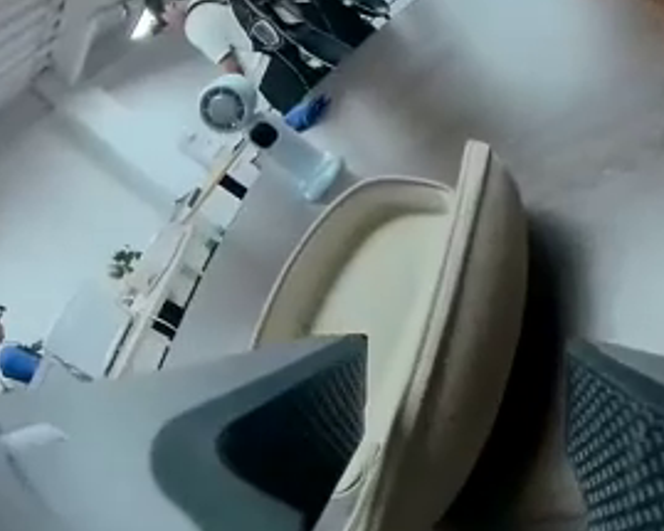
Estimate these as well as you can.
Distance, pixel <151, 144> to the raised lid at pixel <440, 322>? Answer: About 495.9 centimeters
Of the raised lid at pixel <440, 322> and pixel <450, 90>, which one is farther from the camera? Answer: Pixel <450, 90>
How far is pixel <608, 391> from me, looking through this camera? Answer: About 6.5 centimeters
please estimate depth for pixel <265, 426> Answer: About 6.9 centimeters
